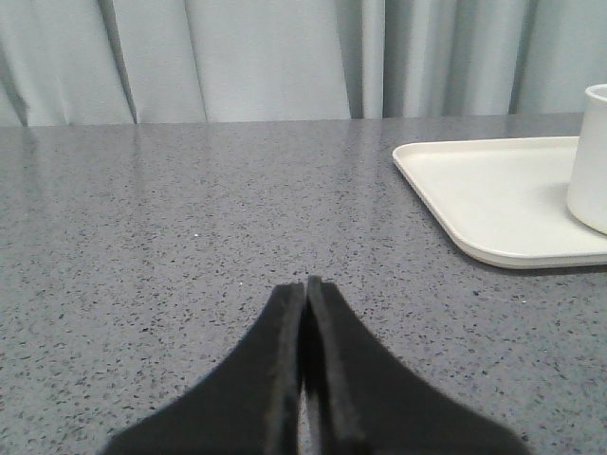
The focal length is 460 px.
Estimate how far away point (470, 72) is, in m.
0.63
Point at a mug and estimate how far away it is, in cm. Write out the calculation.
Pixel: (586, 193)
Edges: (587, 89), (587, 224)
Apparent span = 224 - 89 = 135 px
Physical span ≈ 8.9 cm
Depth = focal length * physical span / apparent span = 460 * 8.9 / 135 = 30.3 cm
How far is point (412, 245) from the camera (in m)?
0.30
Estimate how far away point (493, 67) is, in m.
0.61
